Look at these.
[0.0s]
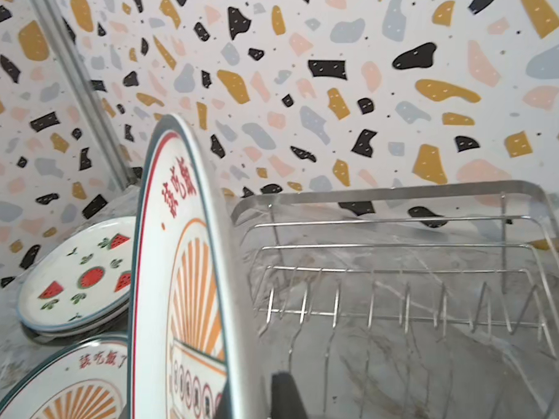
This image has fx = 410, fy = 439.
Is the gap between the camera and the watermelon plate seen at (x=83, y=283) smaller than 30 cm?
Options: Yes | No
No
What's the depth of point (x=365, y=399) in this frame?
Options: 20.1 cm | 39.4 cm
39.4 cm
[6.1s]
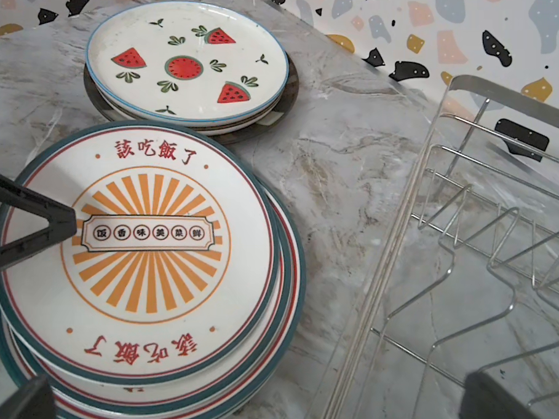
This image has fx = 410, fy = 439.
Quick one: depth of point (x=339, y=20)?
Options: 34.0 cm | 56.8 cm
56.8 cm
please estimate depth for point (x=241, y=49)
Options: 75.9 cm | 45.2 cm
45.2 cm
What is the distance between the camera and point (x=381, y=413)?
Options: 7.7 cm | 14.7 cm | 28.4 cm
28.4 cm
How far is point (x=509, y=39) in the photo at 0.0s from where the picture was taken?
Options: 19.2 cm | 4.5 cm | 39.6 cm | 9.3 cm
39.6 cm
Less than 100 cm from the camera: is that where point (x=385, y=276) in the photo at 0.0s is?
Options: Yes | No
Yes
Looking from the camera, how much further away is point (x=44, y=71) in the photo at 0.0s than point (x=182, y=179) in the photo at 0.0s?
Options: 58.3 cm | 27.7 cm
58.3 cm
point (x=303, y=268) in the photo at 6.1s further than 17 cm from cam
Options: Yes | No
Yes
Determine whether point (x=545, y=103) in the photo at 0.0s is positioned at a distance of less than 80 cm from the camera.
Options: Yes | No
Yes
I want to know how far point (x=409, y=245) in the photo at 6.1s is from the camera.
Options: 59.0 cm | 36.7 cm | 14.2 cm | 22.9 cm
36.7 cm
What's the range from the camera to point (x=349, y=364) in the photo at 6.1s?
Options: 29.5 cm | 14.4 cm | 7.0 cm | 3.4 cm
29.5 cm
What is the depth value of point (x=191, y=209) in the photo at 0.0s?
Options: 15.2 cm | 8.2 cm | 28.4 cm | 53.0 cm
15.2 cm
